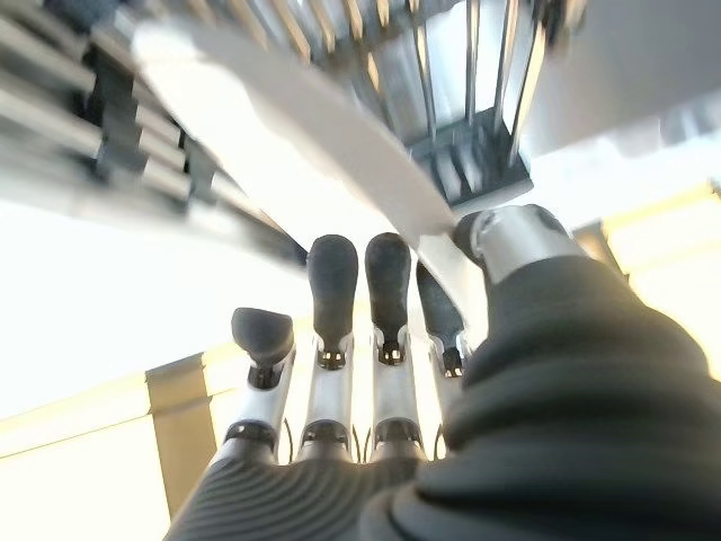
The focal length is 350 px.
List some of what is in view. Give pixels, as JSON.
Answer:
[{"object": "white plate", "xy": [283, 125]}]

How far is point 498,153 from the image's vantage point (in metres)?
0.266

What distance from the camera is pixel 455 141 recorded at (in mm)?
271
